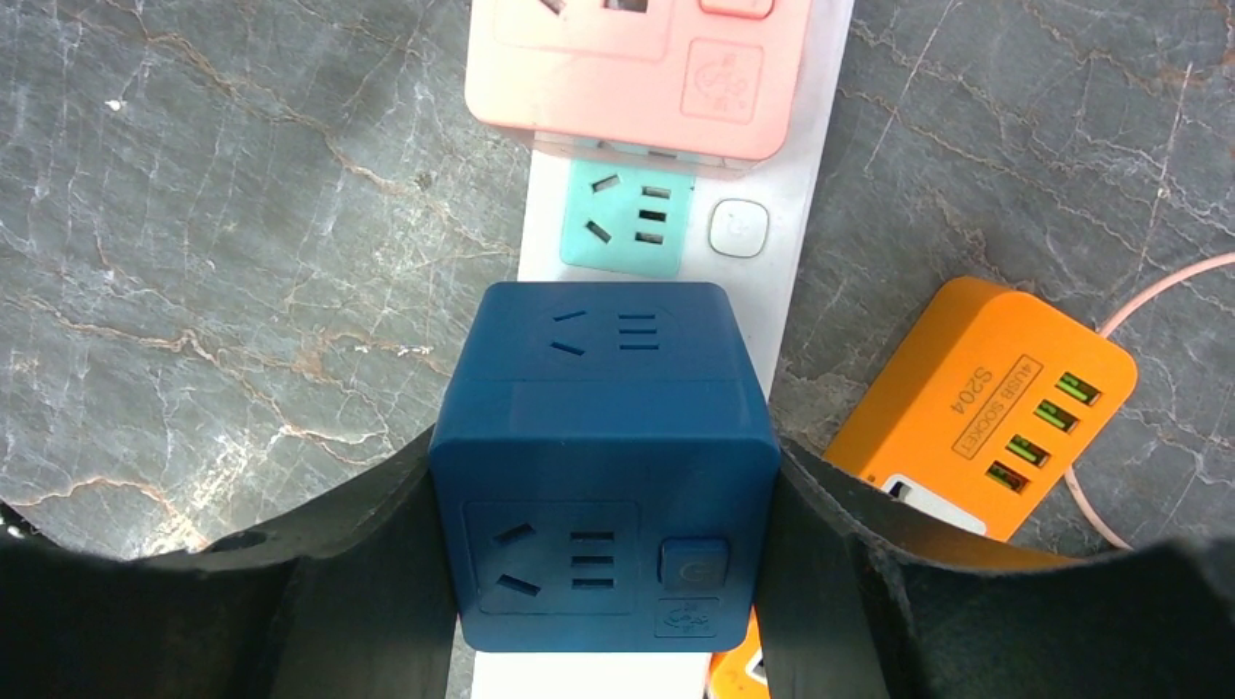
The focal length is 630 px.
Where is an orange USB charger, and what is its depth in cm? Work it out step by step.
Position in the image: (661, 76)
Endpoints: (466, 84), (795, 84)
Apparent size = 795 - 466 = 329 px
Physical size ≈ 5.8 cm
Distance = focal length × physical size / apparent size = 630 × 5.8 / 329 = 11.1 cm
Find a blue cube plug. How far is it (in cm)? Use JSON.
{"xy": [606, 452], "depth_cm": 10.4}
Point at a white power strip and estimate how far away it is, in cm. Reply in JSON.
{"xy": [747, 210], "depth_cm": 17.0}
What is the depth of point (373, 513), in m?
0.087
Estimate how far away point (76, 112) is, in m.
0.211
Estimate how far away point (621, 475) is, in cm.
10.6
